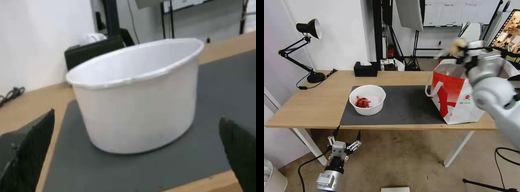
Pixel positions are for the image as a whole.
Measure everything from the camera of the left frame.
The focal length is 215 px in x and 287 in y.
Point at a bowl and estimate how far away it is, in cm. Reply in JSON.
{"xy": [139, 96], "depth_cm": 27.8}
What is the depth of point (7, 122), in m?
0.590
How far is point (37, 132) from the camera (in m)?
0.107
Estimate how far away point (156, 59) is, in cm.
45.3
